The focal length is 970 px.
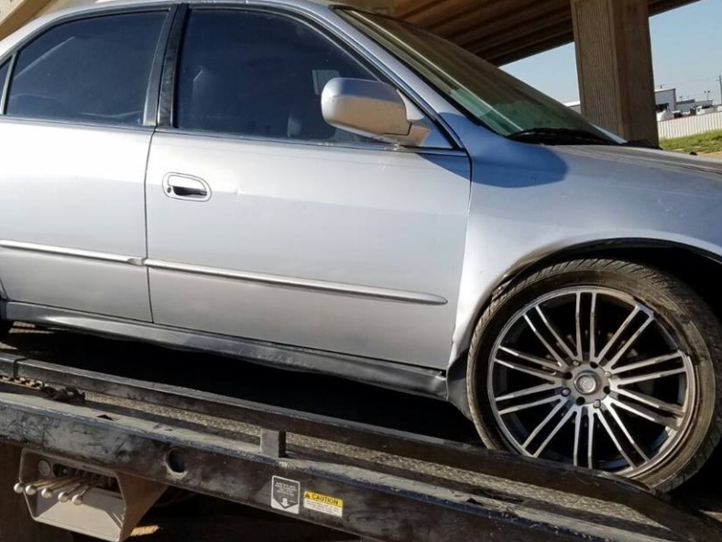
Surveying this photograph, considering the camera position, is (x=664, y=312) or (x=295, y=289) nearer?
(x=664, y=312)

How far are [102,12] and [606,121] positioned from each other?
12.2 meters

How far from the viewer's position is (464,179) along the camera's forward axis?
113 inches

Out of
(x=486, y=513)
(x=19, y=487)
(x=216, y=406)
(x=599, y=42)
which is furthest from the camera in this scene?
(x=599, y=42)

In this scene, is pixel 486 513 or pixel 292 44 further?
pixel 292 44

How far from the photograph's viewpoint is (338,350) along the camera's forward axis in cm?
306

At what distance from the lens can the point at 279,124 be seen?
10.7 ft

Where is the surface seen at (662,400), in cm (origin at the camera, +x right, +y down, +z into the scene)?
(83, 35, 264)

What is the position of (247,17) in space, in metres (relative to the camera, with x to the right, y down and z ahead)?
(-0.40, -0.90, 3.48)

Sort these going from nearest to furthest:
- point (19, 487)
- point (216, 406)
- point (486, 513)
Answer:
point (486, 513)
point (216, 406)
point (19, 487)

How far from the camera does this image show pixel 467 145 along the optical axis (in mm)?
2922

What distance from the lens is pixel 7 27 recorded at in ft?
63.8

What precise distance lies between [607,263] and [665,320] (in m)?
0.22

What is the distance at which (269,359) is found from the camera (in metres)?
3.18

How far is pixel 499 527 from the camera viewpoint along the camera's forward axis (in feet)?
7.90

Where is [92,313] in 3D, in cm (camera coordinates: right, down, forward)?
(-100, 16, 358)

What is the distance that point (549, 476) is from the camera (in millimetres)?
2397

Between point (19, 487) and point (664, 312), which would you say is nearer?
point (664, 312)

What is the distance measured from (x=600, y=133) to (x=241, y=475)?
183 centimetres

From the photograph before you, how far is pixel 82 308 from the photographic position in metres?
3.60

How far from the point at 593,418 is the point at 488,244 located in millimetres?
573

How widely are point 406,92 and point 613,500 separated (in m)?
1.44

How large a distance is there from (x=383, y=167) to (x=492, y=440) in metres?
0.88
